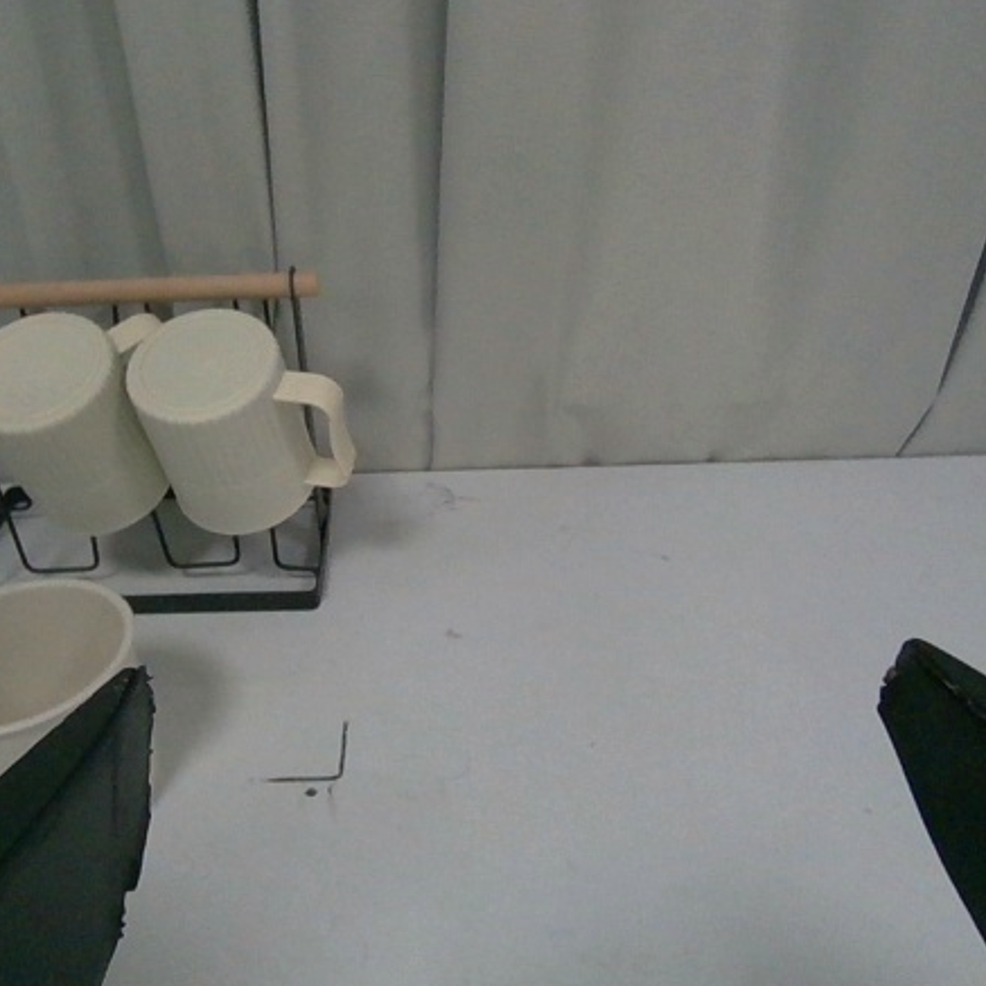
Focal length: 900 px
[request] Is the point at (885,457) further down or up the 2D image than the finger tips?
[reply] In the 2D image, the point at (885,457) appears further up.
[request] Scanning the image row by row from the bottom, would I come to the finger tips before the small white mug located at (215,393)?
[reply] Yes.
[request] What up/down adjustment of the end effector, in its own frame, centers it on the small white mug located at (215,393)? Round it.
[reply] Shift 0.11 m down.
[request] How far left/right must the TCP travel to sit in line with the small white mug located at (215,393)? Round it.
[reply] Approximately 0.10 m to the left.
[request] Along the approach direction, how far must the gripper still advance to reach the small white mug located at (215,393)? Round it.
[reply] 0.31 m forward.
